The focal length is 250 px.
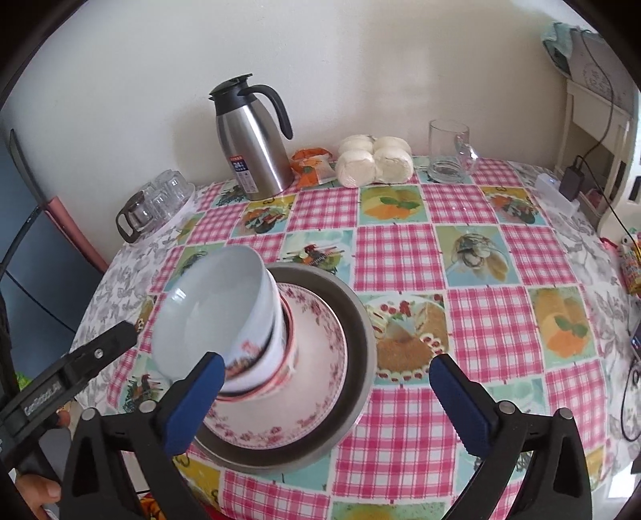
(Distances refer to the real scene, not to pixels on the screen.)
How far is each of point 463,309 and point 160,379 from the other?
0.44 metres

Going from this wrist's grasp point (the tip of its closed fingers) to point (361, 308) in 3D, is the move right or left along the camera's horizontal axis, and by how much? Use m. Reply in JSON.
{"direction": "right", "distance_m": 0.034}

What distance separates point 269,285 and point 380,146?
40.0 cm

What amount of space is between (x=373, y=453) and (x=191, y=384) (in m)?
0.20

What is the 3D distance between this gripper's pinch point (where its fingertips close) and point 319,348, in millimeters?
120

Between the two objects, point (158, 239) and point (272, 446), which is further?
point (158, 239)

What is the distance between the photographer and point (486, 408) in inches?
2.48

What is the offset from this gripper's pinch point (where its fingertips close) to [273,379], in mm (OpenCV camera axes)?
(-40, 37, 43)

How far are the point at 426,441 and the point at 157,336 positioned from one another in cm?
26.4

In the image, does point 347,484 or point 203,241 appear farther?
point 203,241

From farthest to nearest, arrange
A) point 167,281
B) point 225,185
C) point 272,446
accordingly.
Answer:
point 225,185 → point 167,281 → point 272,446

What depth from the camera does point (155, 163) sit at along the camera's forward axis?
612 mm

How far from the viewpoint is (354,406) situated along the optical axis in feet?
0.59

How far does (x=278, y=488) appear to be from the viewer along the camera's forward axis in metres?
0.19

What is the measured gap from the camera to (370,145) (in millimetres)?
434

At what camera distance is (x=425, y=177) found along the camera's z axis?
0.44 metres

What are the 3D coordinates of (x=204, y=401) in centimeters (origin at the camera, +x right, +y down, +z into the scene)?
(-4.8, 4.8, 8.2)

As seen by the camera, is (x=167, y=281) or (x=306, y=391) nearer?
(x=306, y=391)

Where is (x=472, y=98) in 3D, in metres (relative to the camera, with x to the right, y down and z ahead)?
(0.342, -0.427, 0.373)

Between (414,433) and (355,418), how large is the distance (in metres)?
0.08

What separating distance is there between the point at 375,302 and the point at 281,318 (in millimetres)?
156

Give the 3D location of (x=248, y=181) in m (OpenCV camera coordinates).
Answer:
(-0.163, -0.213, 0.474)

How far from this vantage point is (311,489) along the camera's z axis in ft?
0.60

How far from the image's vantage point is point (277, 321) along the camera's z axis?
0.539 feet

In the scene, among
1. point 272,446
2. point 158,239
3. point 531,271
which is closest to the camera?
point 272,446

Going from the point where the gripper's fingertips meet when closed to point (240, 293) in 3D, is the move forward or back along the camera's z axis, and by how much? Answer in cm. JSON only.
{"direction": "forward", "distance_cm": 5.6}

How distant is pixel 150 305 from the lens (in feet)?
1.30
